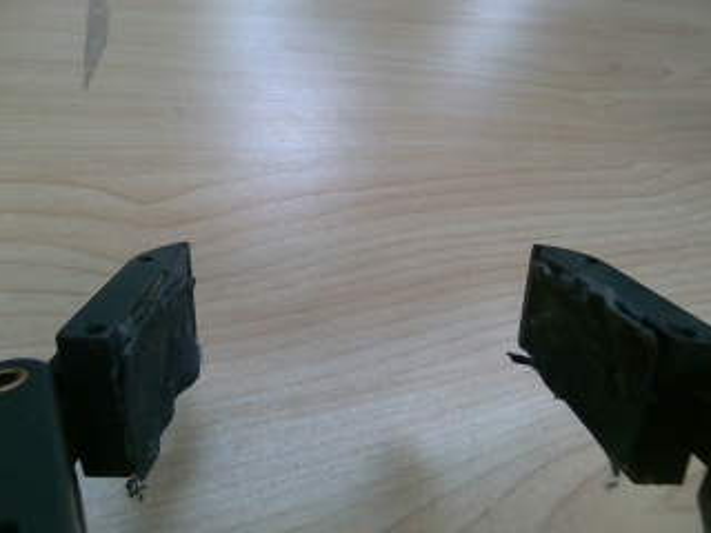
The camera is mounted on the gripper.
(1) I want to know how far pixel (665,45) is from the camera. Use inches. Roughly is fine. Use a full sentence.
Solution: Seen from the camera, pixel (665,45) lies at a depth of 14 inches.
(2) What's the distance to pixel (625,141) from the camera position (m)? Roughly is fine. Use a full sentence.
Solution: Pixel (625,141) lies at roughly 0.25 metres from the camera.
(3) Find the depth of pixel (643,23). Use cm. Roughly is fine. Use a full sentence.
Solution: Pixel (643,23) has a depth from the camera of 39 centimetres.
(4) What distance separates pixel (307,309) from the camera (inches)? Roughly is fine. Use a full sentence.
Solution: Measured from the camera, pixel (307,309) is 5 inches away.
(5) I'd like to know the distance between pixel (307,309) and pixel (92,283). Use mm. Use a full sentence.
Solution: The distance of pixel (307,309) from pixel (92,283) is about 60 millimetres.
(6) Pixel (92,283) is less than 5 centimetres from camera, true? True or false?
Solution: false
